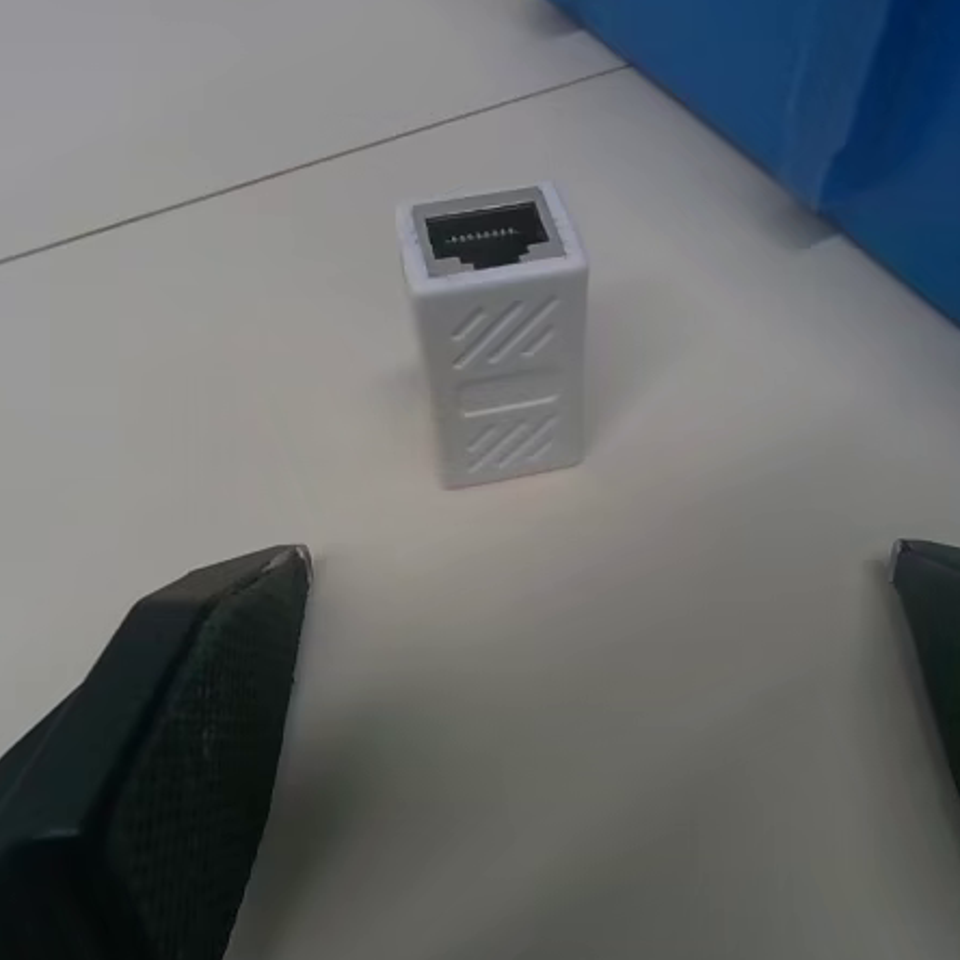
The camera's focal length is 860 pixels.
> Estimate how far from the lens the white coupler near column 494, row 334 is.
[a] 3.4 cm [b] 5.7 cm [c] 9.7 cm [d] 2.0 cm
c
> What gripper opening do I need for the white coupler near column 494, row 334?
1.9 cm
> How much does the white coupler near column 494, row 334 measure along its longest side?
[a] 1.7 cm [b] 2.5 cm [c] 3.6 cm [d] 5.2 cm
c
